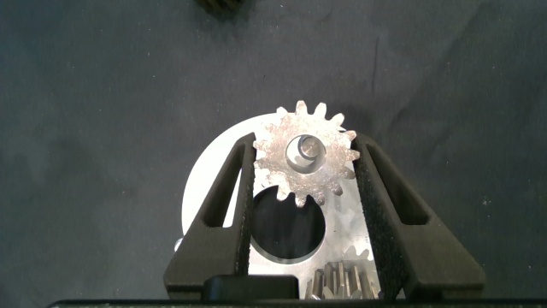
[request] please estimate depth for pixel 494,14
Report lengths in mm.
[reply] 145
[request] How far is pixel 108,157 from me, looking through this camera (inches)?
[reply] 7.9
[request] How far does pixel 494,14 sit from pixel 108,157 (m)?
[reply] 0.254
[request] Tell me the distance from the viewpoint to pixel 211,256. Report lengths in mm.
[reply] 69
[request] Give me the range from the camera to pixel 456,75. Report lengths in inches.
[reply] 5.9
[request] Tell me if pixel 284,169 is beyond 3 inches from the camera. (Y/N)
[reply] Y
